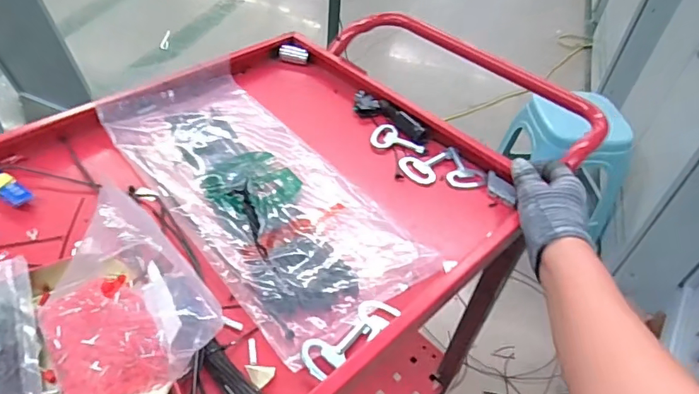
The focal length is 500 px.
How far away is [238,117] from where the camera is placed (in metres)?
0.583

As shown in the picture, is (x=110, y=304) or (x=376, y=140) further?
(x=376, y=140)

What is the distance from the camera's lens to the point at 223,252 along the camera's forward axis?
42.9 centimetres

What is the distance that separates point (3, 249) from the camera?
431mm

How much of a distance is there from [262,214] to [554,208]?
0.263 metres

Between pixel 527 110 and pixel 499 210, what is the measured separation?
1190 mm

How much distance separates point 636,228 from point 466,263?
1261 millimetres

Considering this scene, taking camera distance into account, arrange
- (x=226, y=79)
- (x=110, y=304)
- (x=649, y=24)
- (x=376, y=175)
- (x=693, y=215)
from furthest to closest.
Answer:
(x=649, y=24) > (x=693, y=215) > (x=226, y=79) > (x=376, y=175) > (x=110, y=304)

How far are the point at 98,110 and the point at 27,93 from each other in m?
1.968

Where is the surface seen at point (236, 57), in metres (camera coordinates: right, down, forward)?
(-0.146, -0.180, 0.638)

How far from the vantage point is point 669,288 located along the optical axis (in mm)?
1360

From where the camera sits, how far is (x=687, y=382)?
295mm

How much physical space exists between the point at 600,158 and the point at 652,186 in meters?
0.195

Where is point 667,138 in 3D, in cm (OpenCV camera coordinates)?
(89.3, -16.4, 139.0)

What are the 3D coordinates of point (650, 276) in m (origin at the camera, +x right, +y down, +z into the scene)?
(0.850, 0.224, 1.400)

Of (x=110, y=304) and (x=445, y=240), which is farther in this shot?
(x=445, y=240)

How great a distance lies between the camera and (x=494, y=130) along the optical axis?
2.244 meters

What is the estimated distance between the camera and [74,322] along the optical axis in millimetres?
324

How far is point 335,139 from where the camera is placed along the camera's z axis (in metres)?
0.588

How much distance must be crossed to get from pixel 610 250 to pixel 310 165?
1386mm

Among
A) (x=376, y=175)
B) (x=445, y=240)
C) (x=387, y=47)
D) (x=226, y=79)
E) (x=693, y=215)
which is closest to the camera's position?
(x=445, y=240)

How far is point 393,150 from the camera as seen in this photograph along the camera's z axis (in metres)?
0.567

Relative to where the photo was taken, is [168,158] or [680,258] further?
[680,258]
